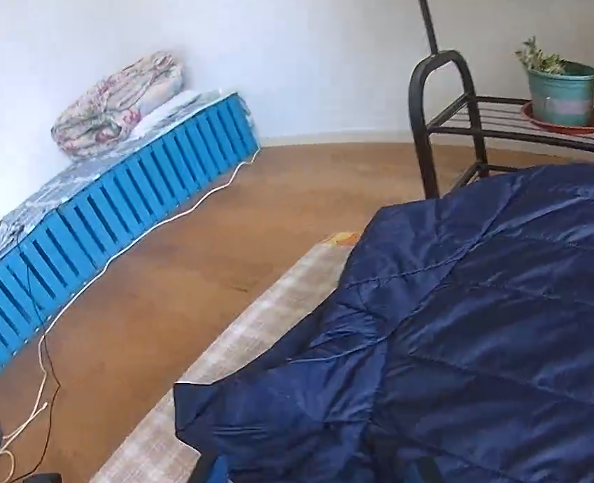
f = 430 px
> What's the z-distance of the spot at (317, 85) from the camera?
1.586 m
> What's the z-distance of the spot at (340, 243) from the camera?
0.490 m
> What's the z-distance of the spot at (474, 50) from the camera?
1.113 m
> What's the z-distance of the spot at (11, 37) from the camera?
1.856 m
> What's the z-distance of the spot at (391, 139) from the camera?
1.521 m
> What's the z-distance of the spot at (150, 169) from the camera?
1.589 m
